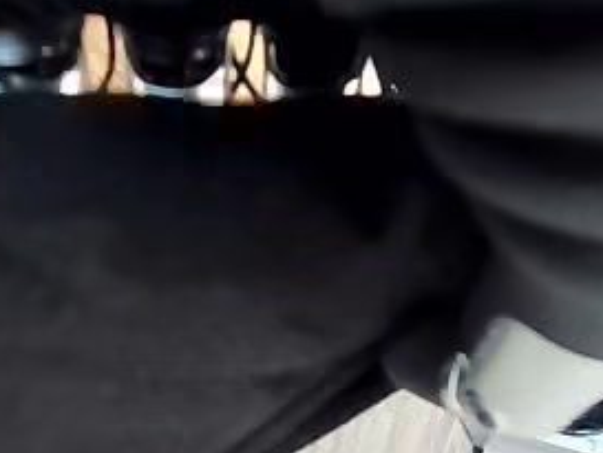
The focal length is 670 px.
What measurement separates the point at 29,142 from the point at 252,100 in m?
0.028

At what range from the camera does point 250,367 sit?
8.1cm

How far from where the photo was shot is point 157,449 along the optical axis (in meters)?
0.079

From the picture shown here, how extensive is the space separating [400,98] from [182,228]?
29 mm

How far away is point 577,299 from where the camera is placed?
0.212 ft

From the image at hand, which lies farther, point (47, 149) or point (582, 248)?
point (47, 149)

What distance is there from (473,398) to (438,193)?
27 millimetres

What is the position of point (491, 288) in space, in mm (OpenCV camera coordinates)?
(21, 7, 74)

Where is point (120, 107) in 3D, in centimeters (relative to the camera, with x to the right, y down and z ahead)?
(-2.2, -1.4, 8.3)

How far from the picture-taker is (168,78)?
9.4 centimetres

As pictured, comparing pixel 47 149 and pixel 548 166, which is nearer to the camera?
pixel 548 166

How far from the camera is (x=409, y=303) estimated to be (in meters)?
0.083

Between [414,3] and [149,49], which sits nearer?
[414,3]

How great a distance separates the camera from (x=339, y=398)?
9.7cm

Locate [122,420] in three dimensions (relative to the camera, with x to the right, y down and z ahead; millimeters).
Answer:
(-22, 24, 78)

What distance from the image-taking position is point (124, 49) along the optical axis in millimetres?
100

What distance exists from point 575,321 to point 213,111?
0.157 feet

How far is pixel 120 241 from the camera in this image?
0.078 m

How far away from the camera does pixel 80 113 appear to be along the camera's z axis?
8.3 centimetres

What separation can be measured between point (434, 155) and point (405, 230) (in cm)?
1.7

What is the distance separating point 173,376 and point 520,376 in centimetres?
4.1
